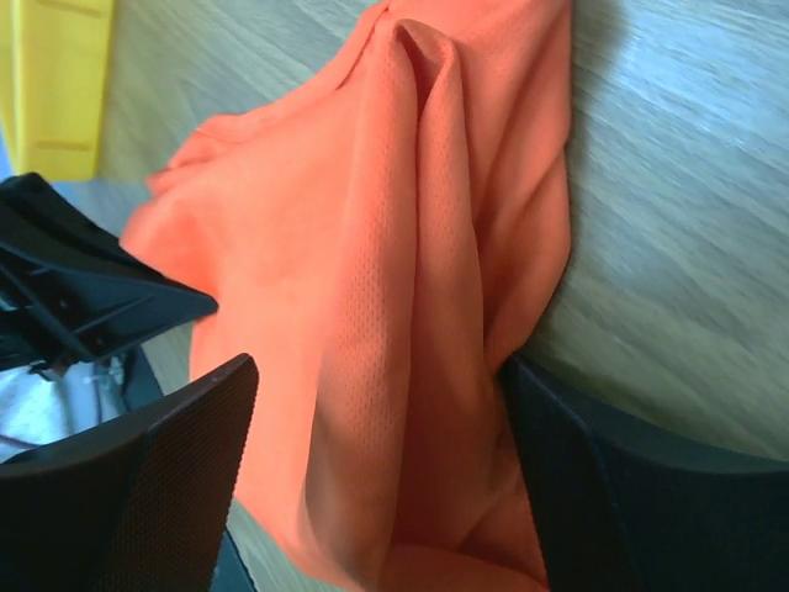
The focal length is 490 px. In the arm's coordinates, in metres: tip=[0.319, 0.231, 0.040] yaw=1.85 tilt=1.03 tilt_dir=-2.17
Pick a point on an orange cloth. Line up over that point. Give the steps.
Orange cloth: pixel (371, 222)
Where the gripper would land: (445, 344)
Error right in the picture ≈ 0.026 m (measured parallel to the ground, though from here the point appears left of the landing spot)
Error up in the picture ≈ 0.043 m
Picture right, in the arm's axes = (cos(yaw), sin(yaw)) = (cos(1.85), sin(1.85)) = (-0.276, 0.961)
Picture up, in the arm's axes = (-sin(yaw), cos(yaw)) = (-0.961, -0.276)
Move = error right × picture right + error up × picture up = 0.026 × (-0.276, 0.961) + 0.043 × (-0.961, -0.276) = (-0.048, 0.013) m
New position = tip + move = (0.319, 0.231) + (-0.048, 0.013) = (0.271, 0.244) m
Length of the move = √((-0.048)² + 0.013²) = 0.050 m
Lined up before the move (within 0.02 m)? 0.050 ≥ 0.02, so no
